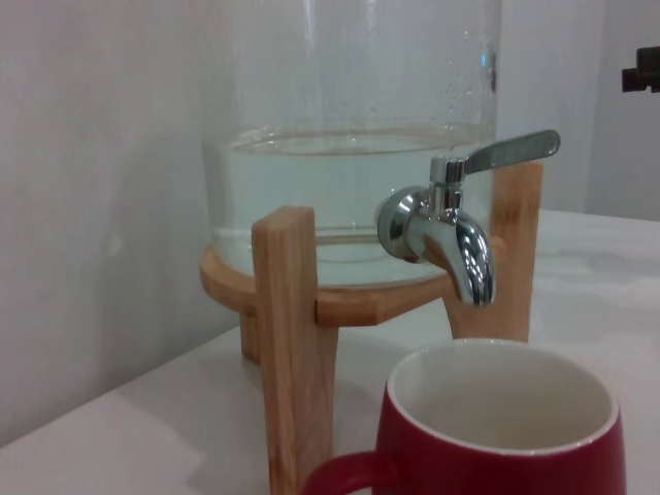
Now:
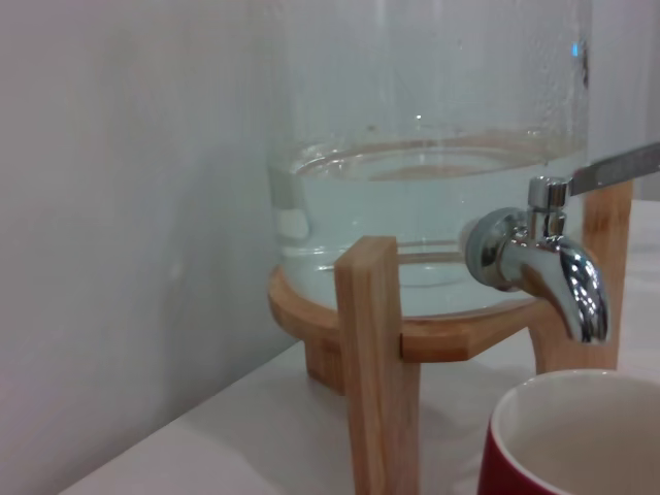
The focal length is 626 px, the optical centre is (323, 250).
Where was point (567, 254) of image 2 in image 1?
[463, 227]
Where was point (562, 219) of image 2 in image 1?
[458, 194]
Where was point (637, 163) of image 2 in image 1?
[528, 148]
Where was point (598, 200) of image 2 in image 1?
[509, 192]
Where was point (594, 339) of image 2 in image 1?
[481, 302]
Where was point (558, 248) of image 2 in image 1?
[455, 220]
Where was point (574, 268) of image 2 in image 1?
[467, 240]
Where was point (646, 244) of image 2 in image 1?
[573, 250]
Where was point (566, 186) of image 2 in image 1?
[462, 164]
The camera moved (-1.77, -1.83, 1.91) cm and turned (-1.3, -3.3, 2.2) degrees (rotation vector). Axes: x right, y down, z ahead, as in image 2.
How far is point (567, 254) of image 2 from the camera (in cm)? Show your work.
In image 1: (463, 227)
Lens distortion: small
With the camera's turn undone = (463, 227) rotated by (1.3, 3.3, -2.2) degrees = (500, 206)
Disparity in x = 500 − 567 = -67 px
Pixels from centre = 500 − 323 = 177 px
Depth = (focal length × move right − pixels from centre × move ahead) / disparity = (626 × (-1.77) − 177 × 1.91) / (-67) = (-1108.02 − 338.07) / (-67) = -1446.09 / (-67) = 21.6 cm
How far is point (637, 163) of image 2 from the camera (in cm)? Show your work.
In image 1: (528, 148)
Lens distortion: small
With the camera's turn undone = (528, 148) rotated by (1.3, 3.3, -2.2) degrees = (565, 122)
Disparity in x = 565 − 637 = -72 px
Pixels from centre = 565 − 323 = 242 px
Depth = (focal length × move right − pixels from centre × move ahead) / disparity = (626 × (-1.77) − 242 × 1.91) / (-72) = (-1108.02 − 462.22) / (-72) = -1570.24 / (-72) = 21.8 cm
